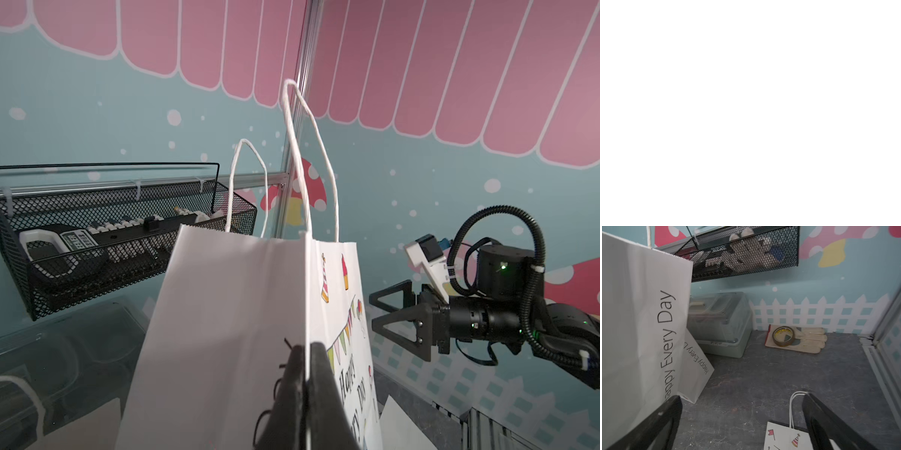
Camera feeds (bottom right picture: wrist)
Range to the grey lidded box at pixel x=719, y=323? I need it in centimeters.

45.5

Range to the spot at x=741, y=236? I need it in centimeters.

28.8

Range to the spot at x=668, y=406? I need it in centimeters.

7.7

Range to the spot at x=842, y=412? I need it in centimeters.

38.5

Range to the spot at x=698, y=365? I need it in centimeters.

45.0

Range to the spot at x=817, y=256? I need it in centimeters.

43.7

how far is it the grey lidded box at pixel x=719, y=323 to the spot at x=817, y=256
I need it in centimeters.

39.9

